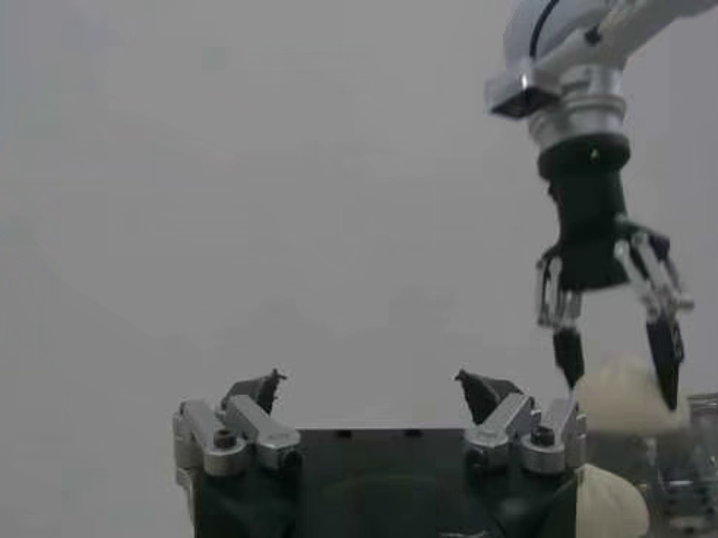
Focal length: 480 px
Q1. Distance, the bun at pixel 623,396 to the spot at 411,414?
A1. roughly 38.8 centimetres

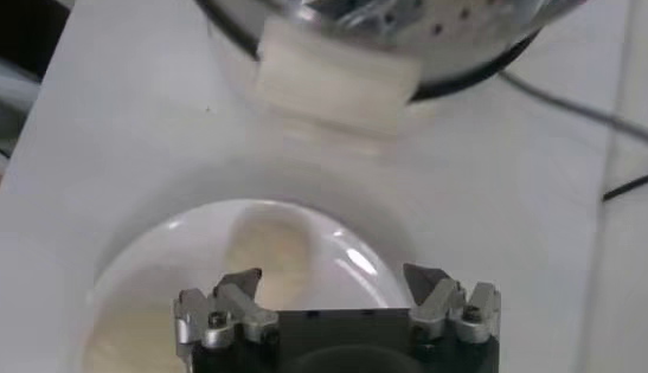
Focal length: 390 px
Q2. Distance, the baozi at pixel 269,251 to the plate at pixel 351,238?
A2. roughly 7.8 centimetres

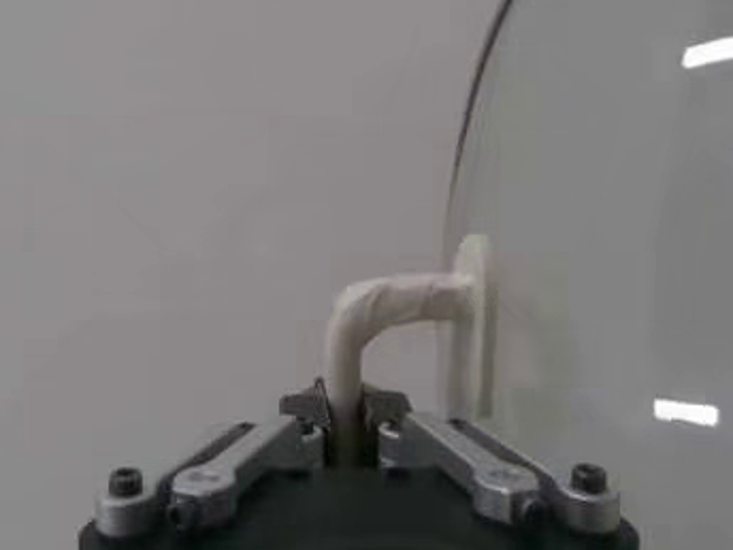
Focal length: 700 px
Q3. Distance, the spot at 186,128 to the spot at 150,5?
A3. roughly 9.4 centimetres

